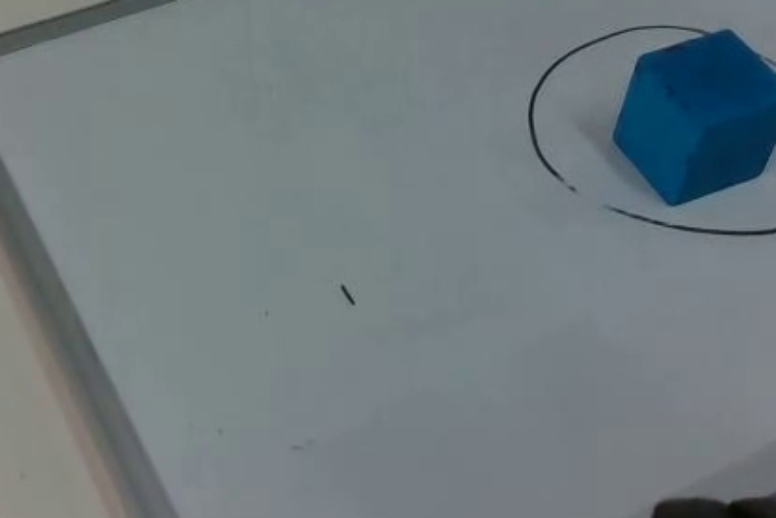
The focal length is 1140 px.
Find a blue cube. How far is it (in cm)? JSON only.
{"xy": [706, 109], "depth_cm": 48.2}
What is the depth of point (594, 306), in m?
0.479
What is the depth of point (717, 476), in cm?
42.7
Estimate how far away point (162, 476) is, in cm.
43.1
